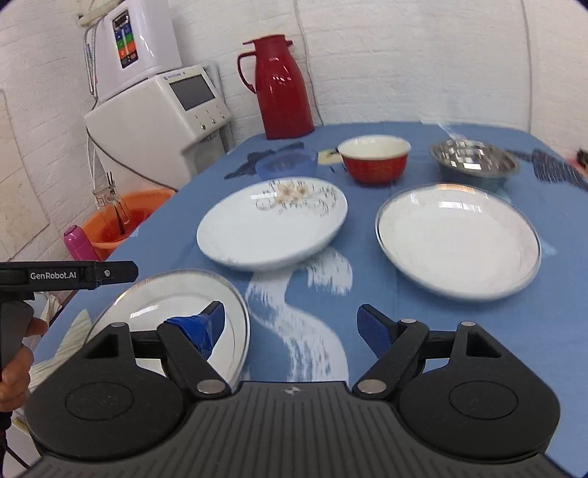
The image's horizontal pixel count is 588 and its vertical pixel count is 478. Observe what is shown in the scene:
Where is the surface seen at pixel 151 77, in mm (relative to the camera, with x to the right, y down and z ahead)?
(-396, -448, 587)

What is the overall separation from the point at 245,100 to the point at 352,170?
582 millimetres

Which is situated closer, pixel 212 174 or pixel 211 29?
pixel 212 174

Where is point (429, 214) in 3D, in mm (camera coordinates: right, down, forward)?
(156, -28, 290)

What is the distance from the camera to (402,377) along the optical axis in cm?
6.2

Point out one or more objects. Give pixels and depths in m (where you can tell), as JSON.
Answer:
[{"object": "blue bowl", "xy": [287, 163]}, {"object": "floral plate", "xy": [272, 220], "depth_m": 0.361}, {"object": "steel bowl", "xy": [474, 157], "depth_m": 0.357}, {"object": "white appliance", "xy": [158, 114], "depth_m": 0.620}, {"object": "red bowl", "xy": [374, 157]}, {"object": "red thermos", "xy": [279, 86], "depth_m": 0.634}]

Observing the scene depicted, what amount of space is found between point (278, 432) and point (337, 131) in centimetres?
73.5

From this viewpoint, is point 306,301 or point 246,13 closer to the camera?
point 306,301

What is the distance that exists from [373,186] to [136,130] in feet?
2.25

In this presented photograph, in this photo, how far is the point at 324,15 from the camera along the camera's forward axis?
56.5cm

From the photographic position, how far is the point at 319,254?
0.968 feet

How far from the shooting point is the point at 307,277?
0.27m

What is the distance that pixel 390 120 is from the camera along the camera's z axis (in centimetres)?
70.7

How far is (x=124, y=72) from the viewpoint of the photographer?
0.58 metres

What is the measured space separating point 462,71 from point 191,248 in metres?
0.79

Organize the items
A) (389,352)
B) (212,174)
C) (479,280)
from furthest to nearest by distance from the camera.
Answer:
1. (212,174)
2. (479,280)
3. (389,352)

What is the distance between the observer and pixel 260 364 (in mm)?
200

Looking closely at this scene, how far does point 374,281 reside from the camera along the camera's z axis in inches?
9.78
